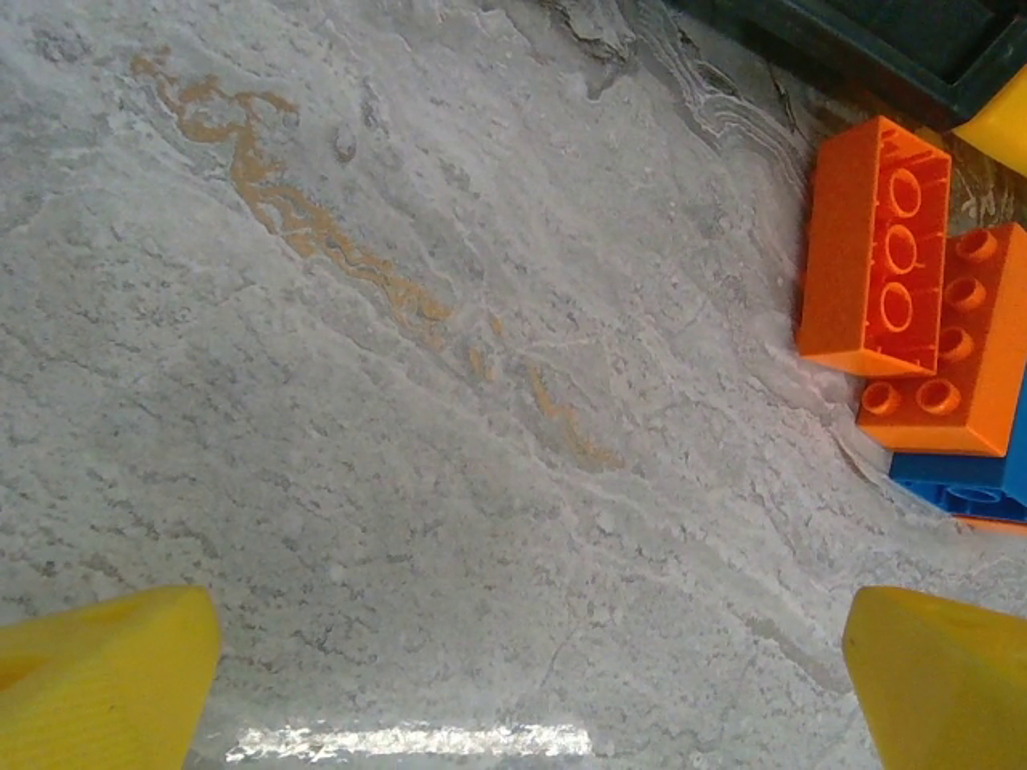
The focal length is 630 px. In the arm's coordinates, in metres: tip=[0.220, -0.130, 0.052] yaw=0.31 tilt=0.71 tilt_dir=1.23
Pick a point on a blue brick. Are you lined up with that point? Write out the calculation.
Blue brick: at (986, 488)
Where the gripper would land if it went straight down: (439, 573)
Gap right in the picture ≈ 0.148 m
Gap up in the picture ≈ 0.015 m
Picture right, in the arm's axes = (cos(yaw), sin(yaw)) = (cos(0.31), sin(0.31)) = (0.952, 0.305)
Picture up, in the arm's axes = (-sin(yaw), cos(yaw)) = (-0.305, 0.952)
Move = gap right × picture right + gap up × picture up = 0.148 × (0.952, 0.305) + 0.015 × (-0.305, 0.952) = (0.136, 0.059) m
Target = tip + move = (0.220, -0.130) + (0.136, 0.059) = (0.356, -0.071) m
Length of the move = √(0.136² + 0.059²) = 0.148 m
Lined up (within 0.02 m)? 0.148 ≥ 0.02, so no
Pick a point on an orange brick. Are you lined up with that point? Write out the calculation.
Orange brick: at (872, 297)
Where the gripper would land if it went straight down: (439, 573)
Gap right in the picture ≈ 0.112 m
Gap up in the picture ≈ 0.065 m
Picture right, in the arm's axes = (cos(yaw), sin(yaw)) = (cos(0.31), sin(0.31)) = (0.952, 0.305)
Picture up, in the arm's axes = (-sin(yaw), cos(yaw)) = (-0.305, 0.952)
Move = gap right × picture right + gap up × picture up = 0.112 × (0.952, 0.305) + 0.065 × (-0.305, 0.952) = (0.087, 0.096) m
Target = tip + move = (0.220, -0.130) + (0.087, 0.096) = (0.307, -0.034) m
Length of the move = √(0.087² + 0.096²) = 0.130 m
Lined up (within 0.02 m)? 0.130 ≥ 0.02, so no
